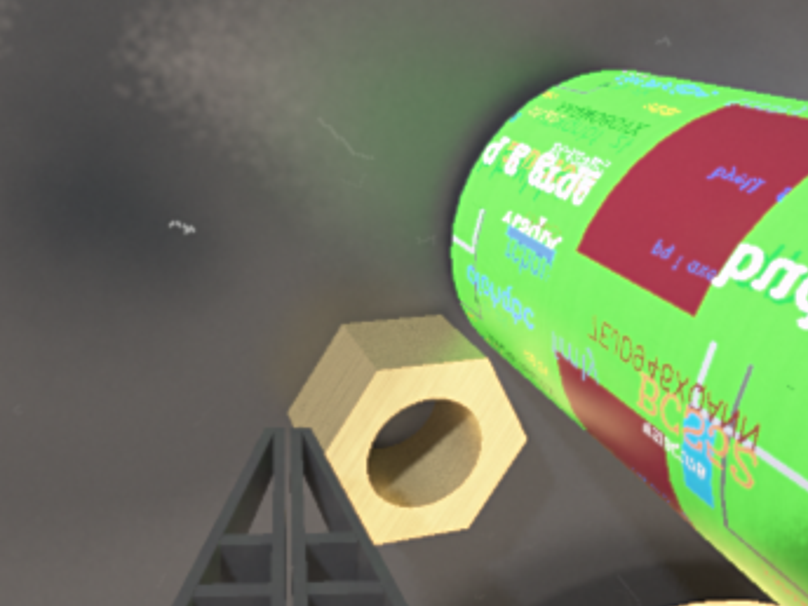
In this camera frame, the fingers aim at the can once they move up.
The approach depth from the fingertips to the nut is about 3.4 centimetres.
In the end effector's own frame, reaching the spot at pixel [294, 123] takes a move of 0.2 centimetres right, 4.0 centimetres up and 4.2 centimetres forward.
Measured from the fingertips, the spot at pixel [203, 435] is 4.3 centimetres away.
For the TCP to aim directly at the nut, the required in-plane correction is 3.1 centimetres right and 3.1 centimetres down.
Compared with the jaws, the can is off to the right.
